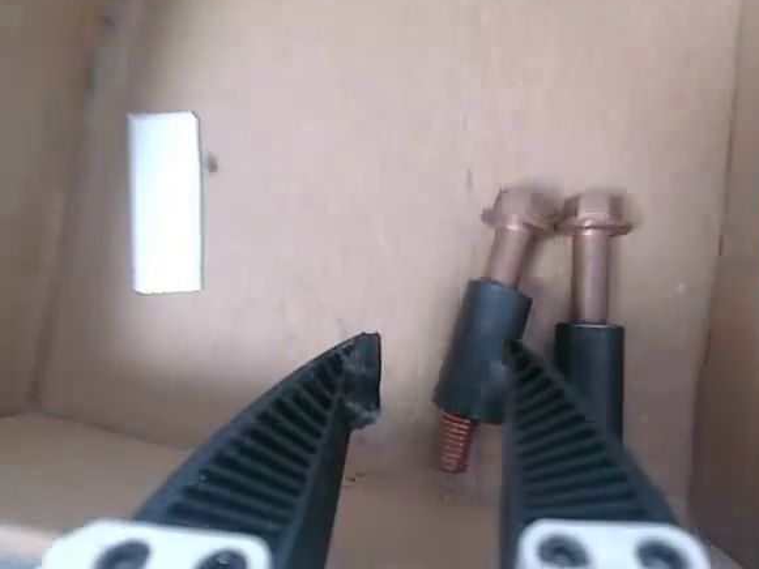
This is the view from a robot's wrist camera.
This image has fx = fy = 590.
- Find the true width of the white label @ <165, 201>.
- Best guess: 1.9 centimeters.
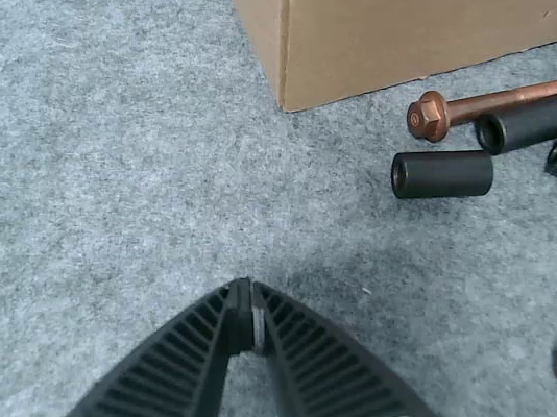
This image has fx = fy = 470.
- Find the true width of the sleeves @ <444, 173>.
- Best guess: 1.7 centimeters.
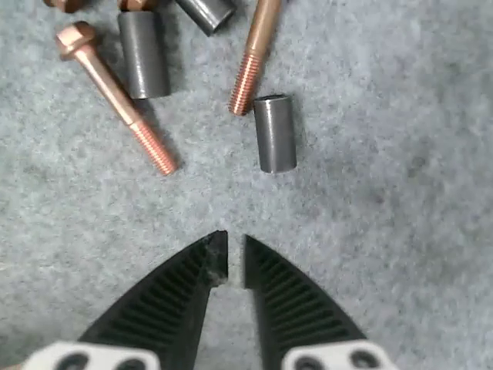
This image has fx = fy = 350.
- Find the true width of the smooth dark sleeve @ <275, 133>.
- Best guess: 1.8 centimeters.
